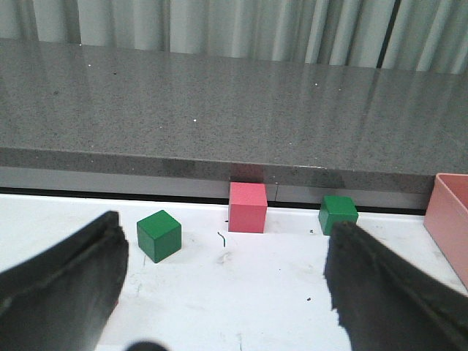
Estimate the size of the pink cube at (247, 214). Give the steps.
Actual size ≈ 8.2 cm
Edges: (246, 232), (249, 183)
Size in pixels = √((249 - 246)² + (232 - 183)²) = 49 px
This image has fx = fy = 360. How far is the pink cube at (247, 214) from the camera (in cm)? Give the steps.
Distance = focal length × actual size / size in pixels = 360 × 8.2 / 49 = 60.2 cm
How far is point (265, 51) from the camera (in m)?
1.160
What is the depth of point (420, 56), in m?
1.159
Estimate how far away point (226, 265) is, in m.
0.536
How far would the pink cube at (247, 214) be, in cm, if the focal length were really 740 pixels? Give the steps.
Distance = focal length × actual size / size in pixels = 740 × 8.2 / 49 = 123.8 cm
